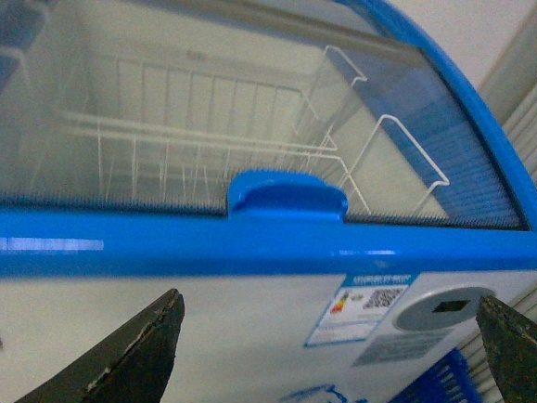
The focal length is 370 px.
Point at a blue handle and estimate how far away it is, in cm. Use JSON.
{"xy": [288, 195], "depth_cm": 23.3}
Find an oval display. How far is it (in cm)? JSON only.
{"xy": [444, 307], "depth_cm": 33.0}
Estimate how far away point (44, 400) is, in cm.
6.1
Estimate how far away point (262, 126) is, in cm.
74.2
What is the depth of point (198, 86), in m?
0.648
